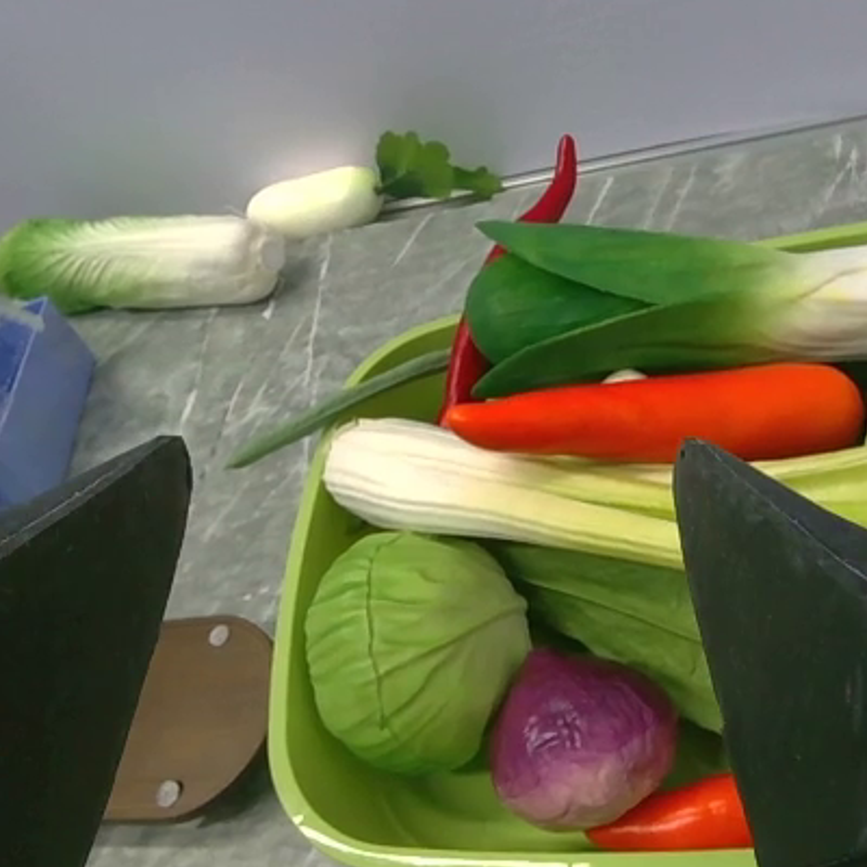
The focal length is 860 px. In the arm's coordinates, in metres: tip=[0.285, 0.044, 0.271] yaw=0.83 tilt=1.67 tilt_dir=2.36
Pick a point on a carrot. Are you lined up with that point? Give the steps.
Carrot: at (757, 410)
Going straight down, the gripper lands at: (680, 849)
Gap right in the image ≈ 0.067 m
Gap up in the image ≈ 0.141 m
Image right, in the arm's axes = (cos(yaw), sin(yaw)) = (cos(0.83), sin(0.83)) = (0.675, 0.738)
Image up, in the arm's axes = (-sin(yaw), cos(yaw)) = (-0.738, 0.675)
Move = gap right * image right + gap up * image up = 0.067 * (0.675, 0.738) + 0.141 * (-0.738, 0.675) = (-0.059, 0.145) m
Goal = tip + move = (0.285, 0.044) + (-0.059, 0.145) = (0.226, 0.189) m
Length of the move = sqrt((-0.059)^2 + 0.145^2) = 0.157 m
Lined up (within 0.02 m)? 0.157 >= 0.02, so no
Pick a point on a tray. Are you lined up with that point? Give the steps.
Tray: at (378, 822)
Going straight down, the gripper lands at: (680, 849)
Gap right in the image ≈ -0.117 m
Gap up in the image ≈ 0.019 m
Image right, in the arm's axes = (cos(yaw), sin(yaw)) = (cos(0.83), sin(0.83)) = (0.675, 0.738)
Image up, in the arm's axes = (-sin(yaw), cos(yaw)) = (-0.738, 0.675)
Move = gap right * image right + gap up * image up = -0.117 * (0.675, 0.738) + 0.019 * (-0.738, 0.675) = (-0.093, -0.074) m
Goal = tip + move = (0.285, 0.044) + (-0.093, -0.074) = (0.192, -0.030) m
Length of the move = sqrt((-0.093)^2 + (-0.074)^2) = 0.119 m
Lined up (within 0.02 m)? 0.119 >= 0.02, so no
